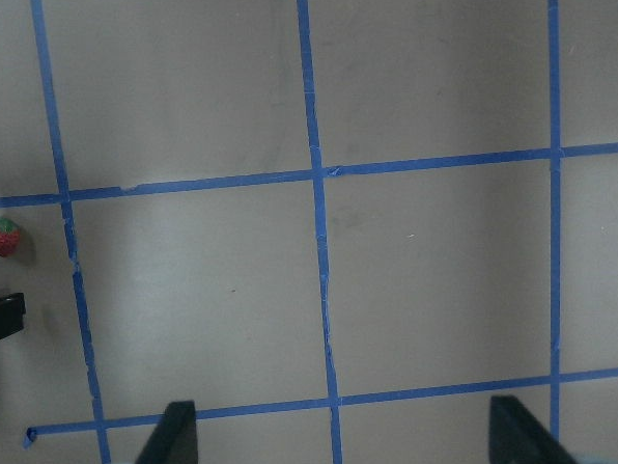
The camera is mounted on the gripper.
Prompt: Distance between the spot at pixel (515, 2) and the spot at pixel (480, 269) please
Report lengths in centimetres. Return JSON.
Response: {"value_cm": 25.5}

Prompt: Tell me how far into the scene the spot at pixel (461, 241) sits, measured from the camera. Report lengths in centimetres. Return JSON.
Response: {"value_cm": 48.6}

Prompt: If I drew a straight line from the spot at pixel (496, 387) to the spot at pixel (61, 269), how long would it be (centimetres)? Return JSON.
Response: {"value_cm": 46.4}

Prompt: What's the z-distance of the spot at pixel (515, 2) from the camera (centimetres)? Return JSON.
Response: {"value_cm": 45.0}

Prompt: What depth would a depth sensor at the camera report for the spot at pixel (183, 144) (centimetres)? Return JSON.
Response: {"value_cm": 45.6}

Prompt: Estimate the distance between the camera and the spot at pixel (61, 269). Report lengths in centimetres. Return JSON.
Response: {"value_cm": 46.9}

